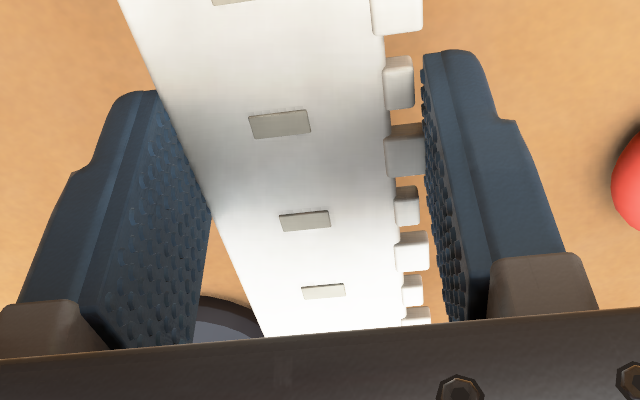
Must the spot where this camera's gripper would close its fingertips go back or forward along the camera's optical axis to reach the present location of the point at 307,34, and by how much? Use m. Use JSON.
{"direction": "back", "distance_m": 0.024}

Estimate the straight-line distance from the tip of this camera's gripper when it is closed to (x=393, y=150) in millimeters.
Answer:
20

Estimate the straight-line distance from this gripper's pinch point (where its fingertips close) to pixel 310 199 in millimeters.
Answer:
15

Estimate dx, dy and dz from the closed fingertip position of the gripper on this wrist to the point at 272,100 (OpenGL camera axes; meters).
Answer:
(-0.006, 0.007, 0.013)

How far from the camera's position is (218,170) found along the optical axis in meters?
0.132

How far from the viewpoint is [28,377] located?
70 millimetres

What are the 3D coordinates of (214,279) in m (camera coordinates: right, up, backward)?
(-0.065, -0.049, -0.365)

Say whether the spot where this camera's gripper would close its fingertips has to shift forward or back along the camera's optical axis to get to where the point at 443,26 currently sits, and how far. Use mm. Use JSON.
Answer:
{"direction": "forward", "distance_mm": 108}

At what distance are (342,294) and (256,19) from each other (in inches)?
3.43

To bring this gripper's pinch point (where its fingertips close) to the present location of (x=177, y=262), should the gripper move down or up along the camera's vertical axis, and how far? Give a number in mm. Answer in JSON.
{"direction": "down", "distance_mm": 25}

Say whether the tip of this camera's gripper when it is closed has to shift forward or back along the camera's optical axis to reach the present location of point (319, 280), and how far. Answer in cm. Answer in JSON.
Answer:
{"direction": "forward", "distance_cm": 3.2}

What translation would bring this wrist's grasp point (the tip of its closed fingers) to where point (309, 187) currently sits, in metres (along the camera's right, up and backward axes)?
(0.001, -0.010, -0.005)

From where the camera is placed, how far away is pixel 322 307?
17.3 centimetres

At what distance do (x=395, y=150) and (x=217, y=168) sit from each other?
0.039m

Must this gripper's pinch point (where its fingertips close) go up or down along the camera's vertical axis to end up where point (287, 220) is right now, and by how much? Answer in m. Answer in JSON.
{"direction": "down", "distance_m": 0.018}

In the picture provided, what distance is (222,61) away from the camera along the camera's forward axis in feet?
0.363

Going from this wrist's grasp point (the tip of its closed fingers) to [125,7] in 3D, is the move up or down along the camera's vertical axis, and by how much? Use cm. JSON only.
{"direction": "up", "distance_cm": 2.0}

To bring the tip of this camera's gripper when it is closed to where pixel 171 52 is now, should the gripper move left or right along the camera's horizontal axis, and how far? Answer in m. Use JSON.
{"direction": "left", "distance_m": 0.024}

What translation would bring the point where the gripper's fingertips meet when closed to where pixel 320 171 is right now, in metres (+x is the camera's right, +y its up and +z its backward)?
(0.003, -0.007, -0.001)
